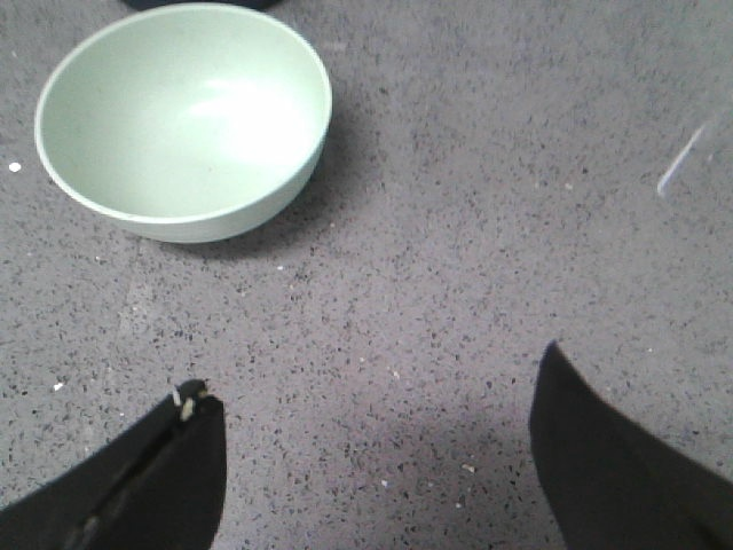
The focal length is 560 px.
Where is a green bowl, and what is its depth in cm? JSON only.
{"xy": [181, 120], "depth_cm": 31.8}
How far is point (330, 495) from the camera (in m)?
0.228
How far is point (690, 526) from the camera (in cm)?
6.3
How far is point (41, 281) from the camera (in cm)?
27.3
